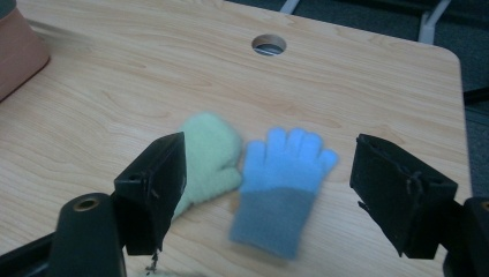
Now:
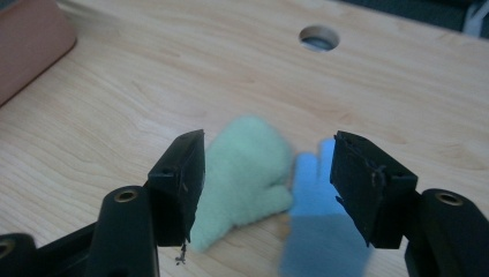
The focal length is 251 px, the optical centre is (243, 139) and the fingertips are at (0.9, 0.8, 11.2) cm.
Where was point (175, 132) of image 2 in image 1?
[142, 131]
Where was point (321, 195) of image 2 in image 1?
[267, 174]
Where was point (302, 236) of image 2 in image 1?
[249, 207]
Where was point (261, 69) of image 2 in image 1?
[218, 74]
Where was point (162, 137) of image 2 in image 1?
[129, 137]
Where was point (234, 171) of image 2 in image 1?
[190, 158]
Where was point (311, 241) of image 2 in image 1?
[256, 210]
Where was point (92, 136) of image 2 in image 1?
[66, 140]
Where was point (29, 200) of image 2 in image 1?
[6, 199]
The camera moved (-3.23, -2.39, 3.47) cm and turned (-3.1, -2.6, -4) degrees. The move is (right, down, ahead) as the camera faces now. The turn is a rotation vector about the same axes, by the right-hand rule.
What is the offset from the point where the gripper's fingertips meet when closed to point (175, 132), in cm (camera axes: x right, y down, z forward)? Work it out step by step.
Match in image 1: (142, 131)
Lens distortion: small
With the camera's turn undone = (142, 131) rotated by (3.1, 2.6, 4) degrees = (156, 111)
Disparity in y = 111 − 132 = -21 px
Pixels from centre = 111 − 139 = -28 px
Depth = (focal length × move down − pixels from centre × move ahead) / disparity = (251 × (-2.39) − (-28) × 3.47) / (-21) = (-599.89 − (-97.16)) / (-21) = -502.73 / (-21) = 23.9 cm
Right of the camera = (x − centre x) × depth / focal length = (175 − 243) × 23.9 / 251 = -6.5 cm
Down from the camera = (y − centre y) × depth / focal length = (132 − 139) × 23.9 / 251 = -0.7 cm
Offset = (right, down, depth) − fingertips = (-6.5, -0.7, 23.9) − (0.9, 0.8, 11.2) = (-7.4, -1.5, 12.7) cm
Between the fingers? no
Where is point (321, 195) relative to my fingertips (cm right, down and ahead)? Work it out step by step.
Match in image 1: (267, 174)
Lens distortion: small
With the camera's turn undone = (267, 174) rotated by (3.1, 2.6, 4) degrees = (276, 162)
Disparity in x = 276 − 321 = -45 px
Pixels from centre = 276 − 243 = 33 px
Depth = (focal length × move right − pixels from centre × move ahead) / disparity = (251 × (-3.23) − 33 × 3.47) / (-45) = (-810.73 − 114.51) / (-45) = -925.24 / (-45) = 20.6 cm
Right of the camera = (x − centre x) × depth / focal length = (321 − 243) × 20.6 / 251 = 6.4 cm
Down from the camera = (y − centre y) × depth / focal length = (195 − 139) × 20.6 / 251 = 4.6 cm
Offset = (right, down, depth) − fingertips = (6.4, 4.6, 20.6) − (0.9, 0.8, 11.2) = (5.5, 3.8, 9.4) cm
Between the fingers? no
